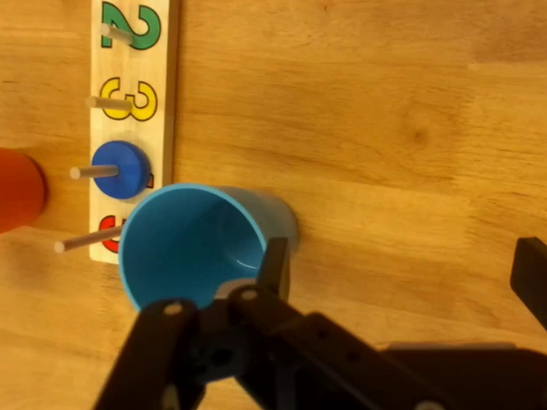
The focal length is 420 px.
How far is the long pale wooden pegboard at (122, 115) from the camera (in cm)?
28.3
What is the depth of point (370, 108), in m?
0.25
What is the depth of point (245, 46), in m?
0.26
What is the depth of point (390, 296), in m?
0.26
